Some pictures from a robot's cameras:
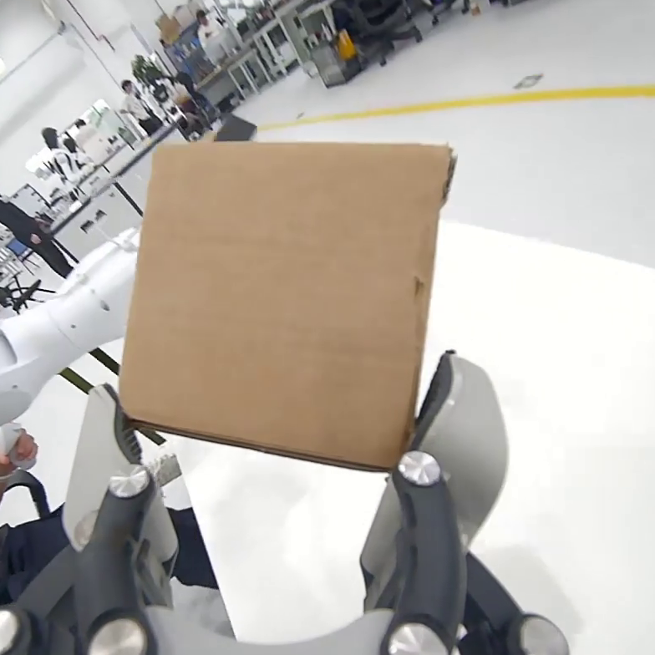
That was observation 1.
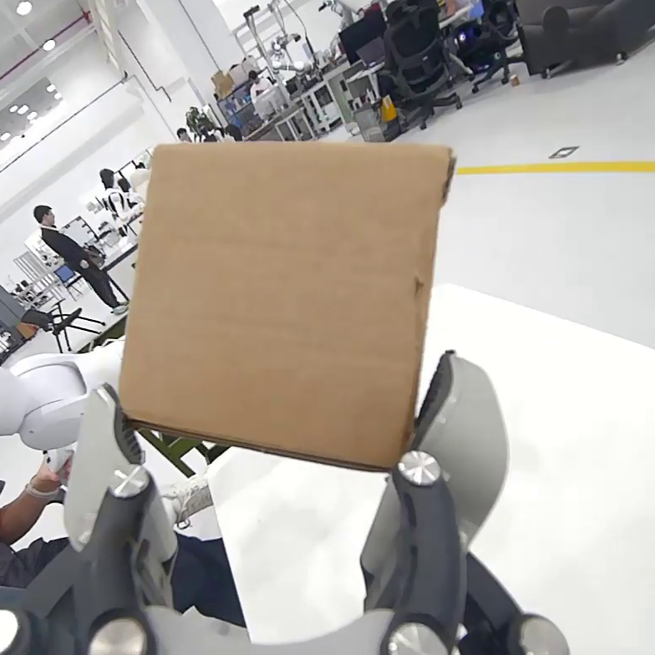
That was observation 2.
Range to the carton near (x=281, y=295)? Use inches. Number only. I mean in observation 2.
3.9
